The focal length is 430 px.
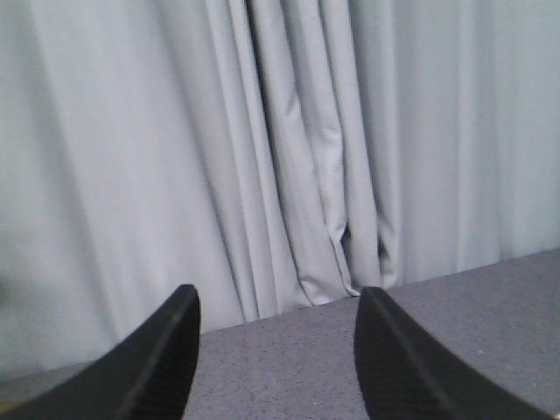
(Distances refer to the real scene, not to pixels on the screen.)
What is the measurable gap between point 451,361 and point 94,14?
59.3 cm

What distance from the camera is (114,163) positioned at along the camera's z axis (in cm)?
61.8

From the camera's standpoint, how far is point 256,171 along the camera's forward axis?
63.7cm

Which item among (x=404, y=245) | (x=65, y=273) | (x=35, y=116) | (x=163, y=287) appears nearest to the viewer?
(x=35, y=116)

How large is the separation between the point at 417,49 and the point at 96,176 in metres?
0.524

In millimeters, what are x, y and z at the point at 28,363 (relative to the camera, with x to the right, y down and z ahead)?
(-374, 254, 646)

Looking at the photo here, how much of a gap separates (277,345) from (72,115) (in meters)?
0.445

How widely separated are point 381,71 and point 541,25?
29.1 cm

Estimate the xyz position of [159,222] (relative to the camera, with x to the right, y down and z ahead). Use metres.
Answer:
(-0.179, 0.045, 0.639)

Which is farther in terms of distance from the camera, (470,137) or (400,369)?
(470,137)

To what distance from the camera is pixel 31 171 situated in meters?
0.575

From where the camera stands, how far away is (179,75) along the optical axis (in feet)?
1.949

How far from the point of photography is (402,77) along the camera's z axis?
2.206ft

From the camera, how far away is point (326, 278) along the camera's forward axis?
73.4cm

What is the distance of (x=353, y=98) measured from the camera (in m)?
0.636

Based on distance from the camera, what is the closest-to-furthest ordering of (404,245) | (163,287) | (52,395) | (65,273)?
(52,395), (65,273), (163,287), (404,245)

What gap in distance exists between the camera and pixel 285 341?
0.668 metres

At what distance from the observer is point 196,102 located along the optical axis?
620 millimetres

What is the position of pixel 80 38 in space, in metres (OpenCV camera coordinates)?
(-0.255, -0.195, 0.555)

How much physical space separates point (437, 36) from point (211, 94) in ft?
1.206

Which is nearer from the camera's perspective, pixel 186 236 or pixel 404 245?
pixel 186 236

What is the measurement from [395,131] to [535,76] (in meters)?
0.277

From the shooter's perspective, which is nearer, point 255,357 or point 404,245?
point 255,357
